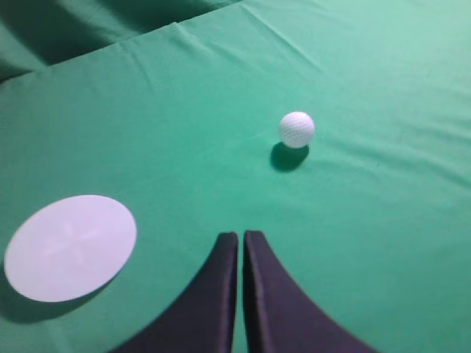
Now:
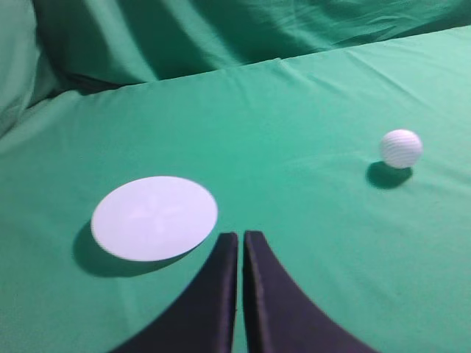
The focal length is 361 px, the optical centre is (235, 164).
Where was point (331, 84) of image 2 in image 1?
[231, 52]
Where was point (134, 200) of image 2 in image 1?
[45, 232]
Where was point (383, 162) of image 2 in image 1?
[283, 143]
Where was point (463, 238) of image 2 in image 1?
[352, 213]
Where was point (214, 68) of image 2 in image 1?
[108, 42]
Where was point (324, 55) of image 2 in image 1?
[221, 13]
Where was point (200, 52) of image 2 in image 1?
[87, 27]
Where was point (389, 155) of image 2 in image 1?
[287, 139]
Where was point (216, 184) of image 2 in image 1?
[130, 194]
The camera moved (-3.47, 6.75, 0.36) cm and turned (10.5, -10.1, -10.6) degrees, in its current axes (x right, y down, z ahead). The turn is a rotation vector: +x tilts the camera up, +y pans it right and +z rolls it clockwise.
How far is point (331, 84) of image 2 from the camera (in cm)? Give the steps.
Match in image 1: (231, 52)
Lens distortion: small
Corrected for the turn = (231, 52) rotated by (-10.5, 10.1, 10.6) degrees = (308, 127)
Shift in y = 127 - 84 = 43 px
Pixels from centre = 127 - 164 = -37 px
Depth = (focal length * move down - pixels from centre * move ahead) / shift = (361 * 6.75 - (-37) * 0.36) / 43 = (2436.75 - (-13.32)) / 43 = 2450.07 / 43 = 57.0 cm
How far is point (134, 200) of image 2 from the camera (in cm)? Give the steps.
Match in image 1: (45, 232)
Lens distortion: small
Corrected for the turn = (45, 232) rotated by (-10.5, 10.1, 10.6) degrees = (99, 265)
Shift in y = 265 - 200 = 65 px
Pixels from centre = 265 - 164 = 101 px
Depth = (focal length * move down - pixels from centre * move ahead) / shift = (361 * 6.75 - 101 * 0.36) / 65 = (2436.75 - 36.36) / 65 = 2400.39 / 65 = 36.9 cm
